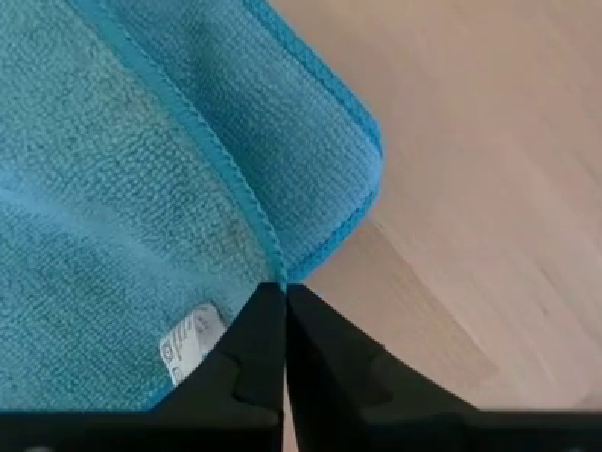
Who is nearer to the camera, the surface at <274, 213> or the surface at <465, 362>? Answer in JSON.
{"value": "surface at <274, 213>"}
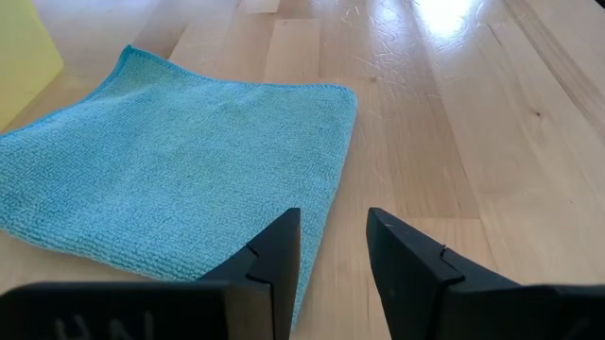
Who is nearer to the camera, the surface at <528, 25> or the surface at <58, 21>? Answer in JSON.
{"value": "surface at <528, 25>"}
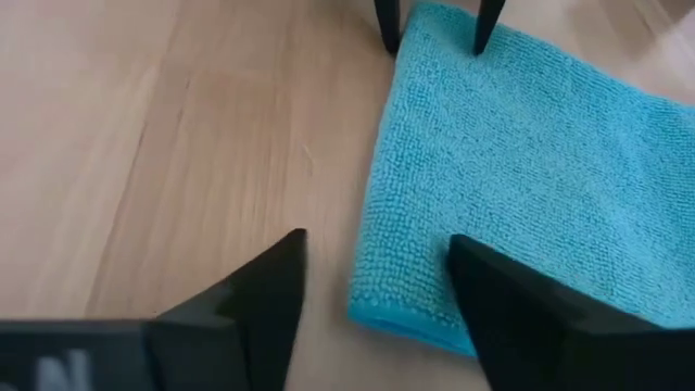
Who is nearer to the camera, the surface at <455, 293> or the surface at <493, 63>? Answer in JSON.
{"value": "surface at <455, 293>"}
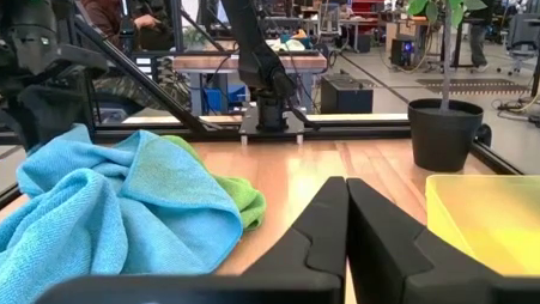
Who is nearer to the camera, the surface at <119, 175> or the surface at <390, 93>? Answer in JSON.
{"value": "surface at <119, 175>"}
